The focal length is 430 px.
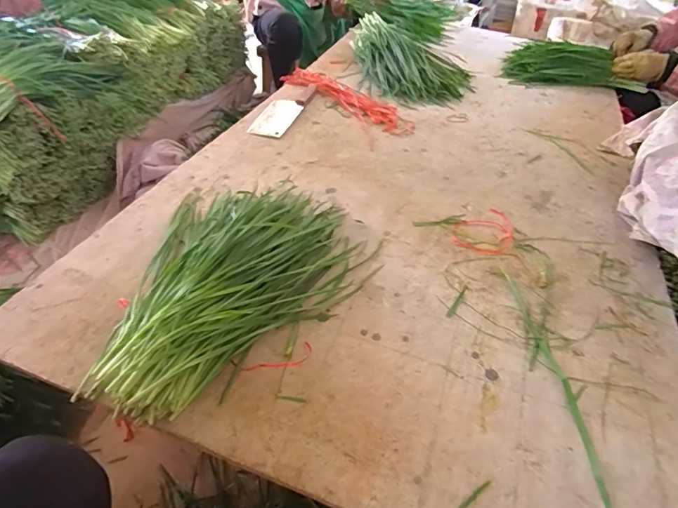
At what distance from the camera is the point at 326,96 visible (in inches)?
45.71

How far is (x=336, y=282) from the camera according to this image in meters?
0.668

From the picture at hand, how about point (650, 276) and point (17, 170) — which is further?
point (17, 170)

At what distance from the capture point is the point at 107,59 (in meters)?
1.229

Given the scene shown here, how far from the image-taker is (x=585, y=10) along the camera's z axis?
2203mm

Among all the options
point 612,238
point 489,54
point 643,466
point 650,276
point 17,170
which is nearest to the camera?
point 643,466

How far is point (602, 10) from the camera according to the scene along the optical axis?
1.911m

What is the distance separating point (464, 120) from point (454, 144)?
14.8 centimetres

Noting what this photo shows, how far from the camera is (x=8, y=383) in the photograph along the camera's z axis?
69.7cm

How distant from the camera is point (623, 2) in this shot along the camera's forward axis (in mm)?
1832

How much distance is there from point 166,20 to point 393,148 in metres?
1.081

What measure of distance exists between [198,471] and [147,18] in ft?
4.830

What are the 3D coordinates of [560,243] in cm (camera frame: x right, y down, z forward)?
(39.7, -2.0, 76.5)

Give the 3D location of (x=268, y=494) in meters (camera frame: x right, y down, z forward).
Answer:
(-0.128, 0.435, 0.771)

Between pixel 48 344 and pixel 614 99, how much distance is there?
1432mm

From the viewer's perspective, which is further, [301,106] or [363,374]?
[301,106]

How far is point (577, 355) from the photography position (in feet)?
1.945

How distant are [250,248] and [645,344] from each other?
22.95 inches

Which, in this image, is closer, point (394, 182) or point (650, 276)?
point (650, 276)

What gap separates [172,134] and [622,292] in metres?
1.448

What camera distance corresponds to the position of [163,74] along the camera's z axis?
1.448 metres

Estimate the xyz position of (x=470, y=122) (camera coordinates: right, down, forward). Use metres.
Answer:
(0.346, -0.347, 1.123)

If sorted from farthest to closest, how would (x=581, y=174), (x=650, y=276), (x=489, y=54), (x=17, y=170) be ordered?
1. (x=489, y=54)
2. (x=17, y=170)
3. (x=581, y=174)
4. (x=650, y=276)
